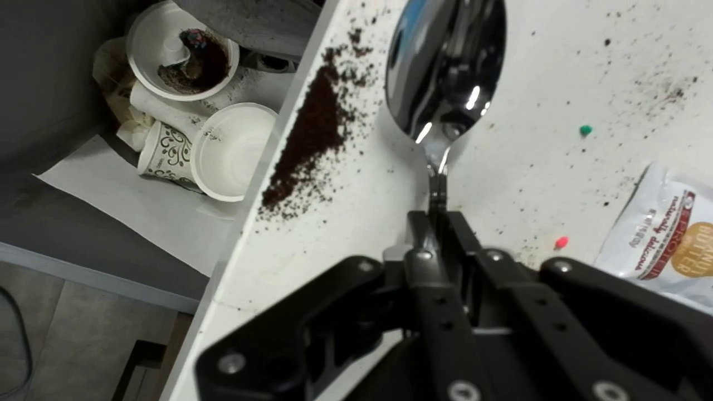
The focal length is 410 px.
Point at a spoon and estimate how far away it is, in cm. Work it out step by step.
Position in the image: (447, 53)
Edges: (386, 96), (479, 118)
Size in pixels = sqrt((479 - 386)**2 + (118 - 96)**2) = 96 px
Physical size ~ 3.7 cm
Depth = focal length * physical size / size in pixels = 410 * 3.7 / 96 = 15.8 cm
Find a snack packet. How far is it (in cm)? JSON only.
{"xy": [657, 248], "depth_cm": 21.6}
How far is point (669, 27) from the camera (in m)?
0.19
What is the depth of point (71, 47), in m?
0.51
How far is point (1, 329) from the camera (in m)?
0.99
